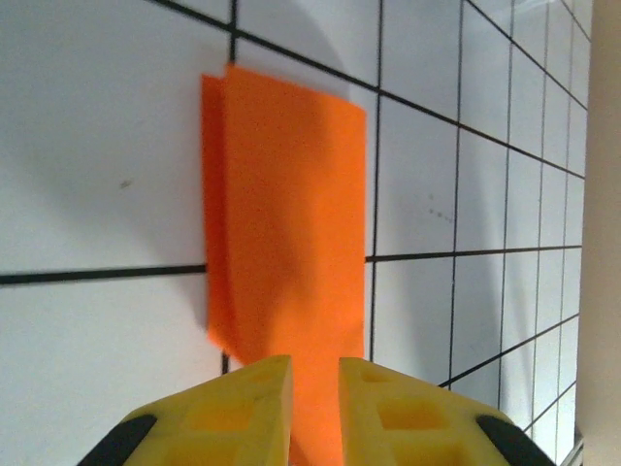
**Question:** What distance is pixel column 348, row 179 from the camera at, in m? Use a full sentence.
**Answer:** The estimated depth of pixel column 348, row 179 from the camera is 0.210 metres.

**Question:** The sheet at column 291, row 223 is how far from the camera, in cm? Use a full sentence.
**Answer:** Measured from the camera, the sheet at column 291, row 223 is 18.5 centimetres away.

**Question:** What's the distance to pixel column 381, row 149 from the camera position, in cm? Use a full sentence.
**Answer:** Pixel column 381, row 149 appears at a camera distance of 23.1 centimetres.

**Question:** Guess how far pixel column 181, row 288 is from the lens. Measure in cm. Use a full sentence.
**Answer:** Relative to the camera, pixel column 181, row 288 sits at a depth of 15.0 centimetres.

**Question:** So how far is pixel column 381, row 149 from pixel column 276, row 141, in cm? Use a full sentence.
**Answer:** A straight line from pixel column 381, row 149 to pixel column 276, row 141 would be 8.1 centimetres long.

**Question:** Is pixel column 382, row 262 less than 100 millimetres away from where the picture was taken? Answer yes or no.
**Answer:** no

